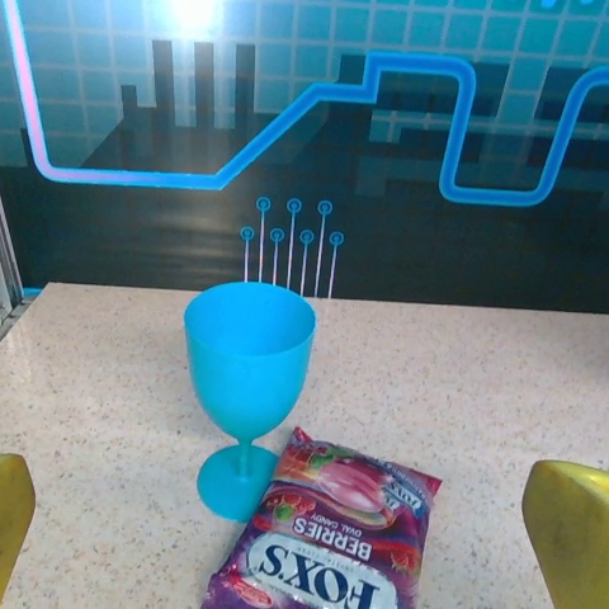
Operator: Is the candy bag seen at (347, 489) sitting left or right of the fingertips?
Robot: Right
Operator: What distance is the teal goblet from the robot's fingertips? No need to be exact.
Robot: 20 cm
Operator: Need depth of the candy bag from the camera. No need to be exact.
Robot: 37 cm
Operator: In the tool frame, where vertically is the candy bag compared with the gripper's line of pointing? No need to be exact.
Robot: Down: 22 cm
